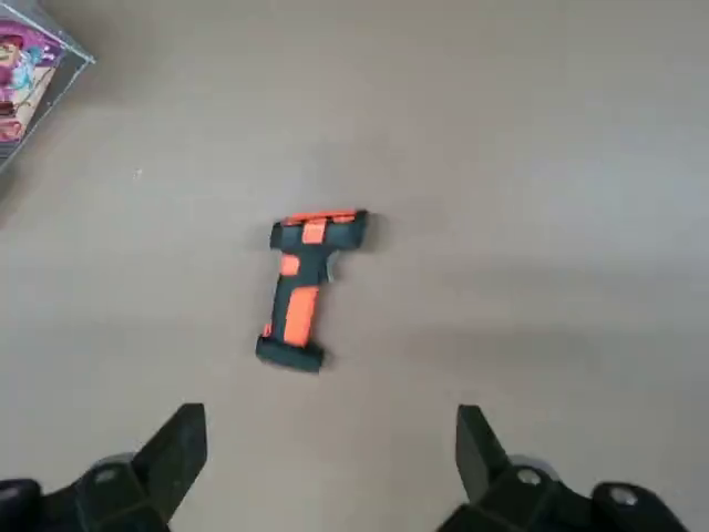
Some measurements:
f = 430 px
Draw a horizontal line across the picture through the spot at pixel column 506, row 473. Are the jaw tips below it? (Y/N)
N
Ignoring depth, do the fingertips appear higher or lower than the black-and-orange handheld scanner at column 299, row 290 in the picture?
lower
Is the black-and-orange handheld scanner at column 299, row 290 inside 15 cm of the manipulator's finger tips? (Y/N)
N
